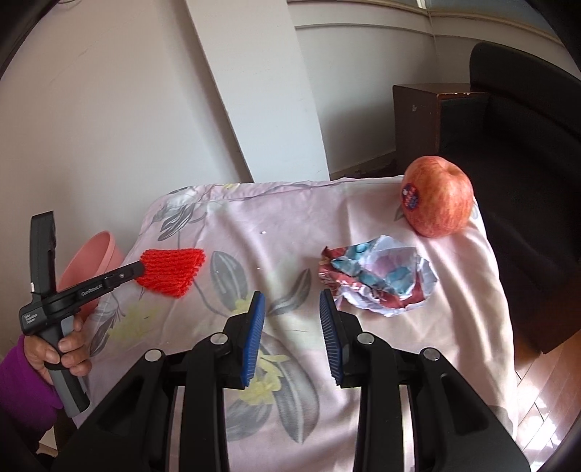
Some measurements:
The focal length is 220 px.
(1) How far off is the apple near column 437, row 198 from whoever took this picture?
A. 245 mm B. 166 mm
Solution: B
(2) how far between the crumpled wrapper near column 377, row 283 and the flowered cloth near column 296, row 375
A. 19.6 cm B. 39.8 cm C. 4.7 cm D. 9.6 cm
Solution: D
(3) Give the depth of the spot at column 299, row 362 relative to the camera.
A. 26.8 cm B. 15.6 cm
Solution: B
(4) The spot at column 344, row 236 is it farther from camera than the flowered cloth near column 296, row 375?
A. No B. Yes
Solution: B
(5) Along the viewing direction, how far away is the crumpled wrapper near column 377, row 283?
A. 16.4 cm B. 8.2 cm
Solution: A
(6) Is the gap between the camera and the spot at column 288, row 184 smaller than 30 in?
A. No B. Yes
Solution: B
